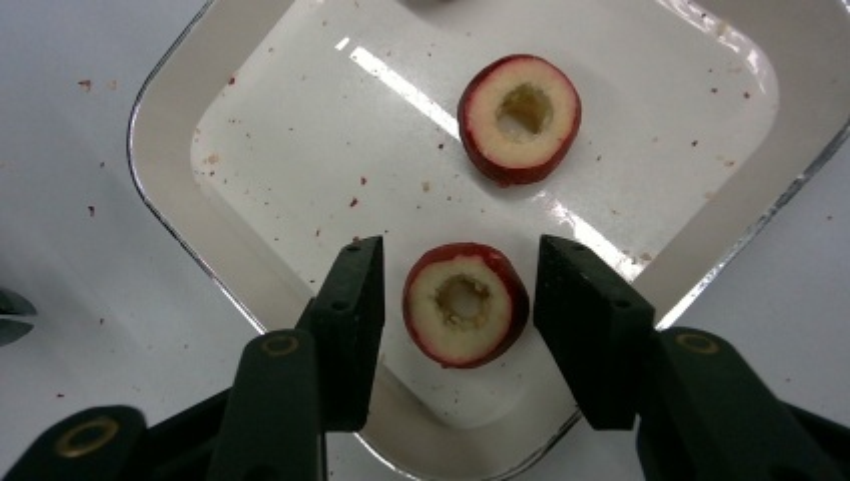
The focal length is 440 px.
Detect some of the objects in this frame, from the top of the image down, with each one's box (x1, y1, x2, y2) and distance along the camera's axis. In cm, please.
1. white enamel tray: [128, 0, 850, 479], 13.8 cm
2. cored red apple: [457, 54, 581, 186], 10.8 cm
3. cored red apple: [403, 243, 529, 369], 10.5 cm

